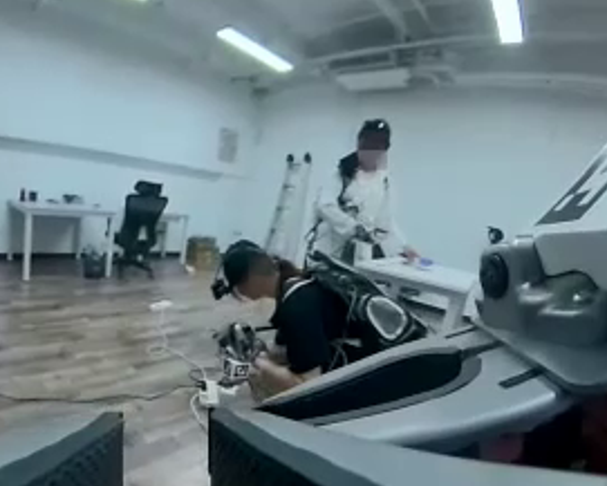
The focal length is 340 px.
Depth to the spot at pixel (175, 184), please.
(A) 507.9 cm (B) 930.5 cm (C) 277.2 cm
(A) 507.9 cm

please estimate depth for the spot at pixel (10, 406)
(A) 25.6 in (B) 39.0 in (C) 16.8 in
(B) 39.0 in

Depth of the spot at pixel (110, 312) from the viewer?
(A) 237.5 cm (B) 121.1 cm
(A) 237.5 cm

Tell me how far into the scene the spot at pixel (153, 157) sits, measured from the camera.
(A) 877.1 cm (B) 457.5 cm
(B) 457.5 cm

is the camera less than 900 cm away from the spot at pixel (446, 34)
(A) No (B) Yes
(B) Yes

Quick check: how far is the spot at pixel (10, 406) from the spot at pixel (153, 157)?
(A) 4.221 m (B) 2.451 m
(A) 4.221 m

